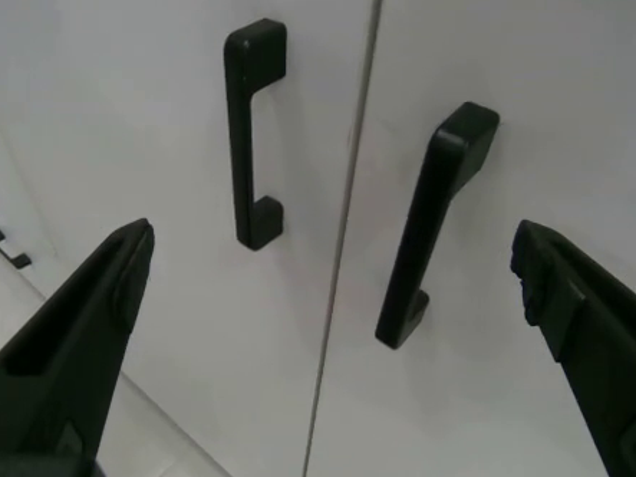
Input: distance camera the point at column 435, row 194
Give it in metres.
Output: Roughly 0.128 metres.
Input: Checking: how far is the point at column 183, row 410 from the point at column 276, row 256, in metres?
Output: Roughly 0.383 metres.
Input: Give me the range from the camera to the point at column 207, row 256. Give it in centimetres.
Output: Roughly 27.7 centimetres.
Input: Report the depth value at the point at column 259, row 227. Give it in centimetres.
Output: Roughly 20.4 centimetres.
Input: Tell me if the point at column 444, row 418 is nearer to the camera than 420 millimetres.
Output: Yes.
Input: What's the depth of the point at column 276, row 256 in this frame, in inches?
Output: Roughly 9.1 inches.
